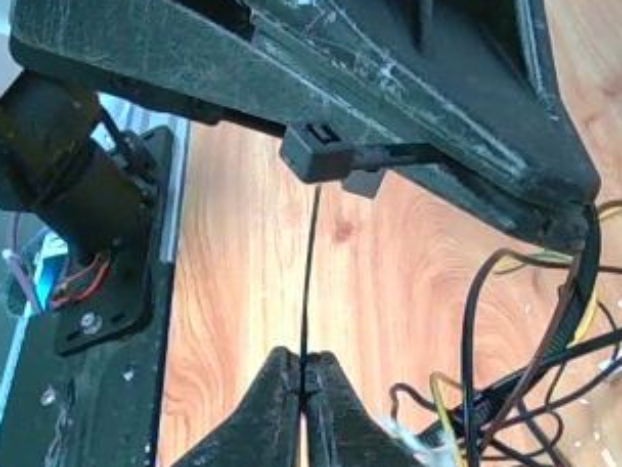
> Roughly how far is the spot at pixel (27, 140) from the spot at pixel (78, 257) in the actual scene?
0.114 metres
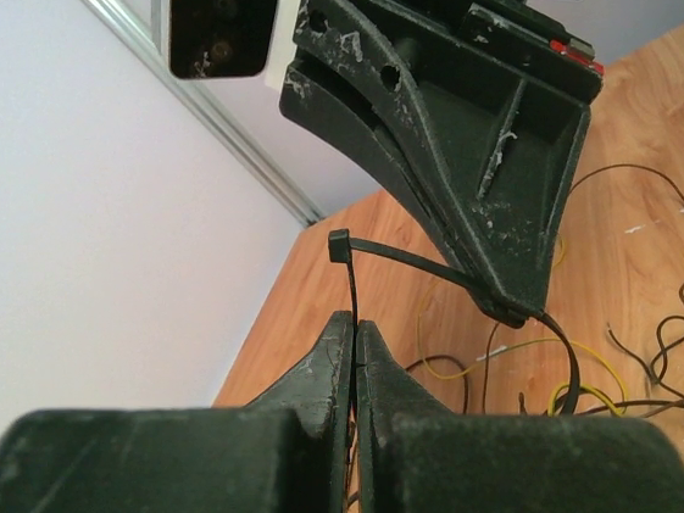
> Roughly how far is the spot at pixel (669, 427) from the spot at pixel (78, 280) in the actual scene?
0.607 metres
